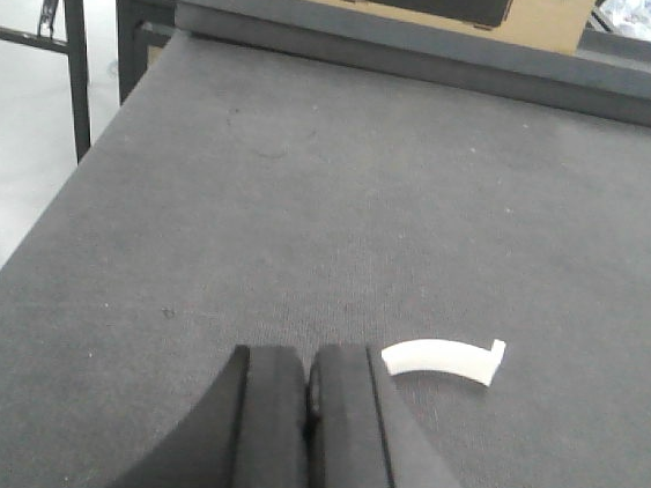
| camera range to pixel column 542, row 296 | 21 in |
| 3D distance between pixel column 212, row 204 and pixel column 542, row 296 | 12 in |
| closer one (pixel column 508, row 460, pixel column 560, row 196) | pixel column 508, row 460 |
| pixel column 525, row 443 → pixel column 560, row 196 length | 14 in |
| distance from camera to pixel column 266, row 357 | 4 in |
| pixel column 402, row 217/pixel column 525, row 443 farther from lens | pixel column 402, row 217 |
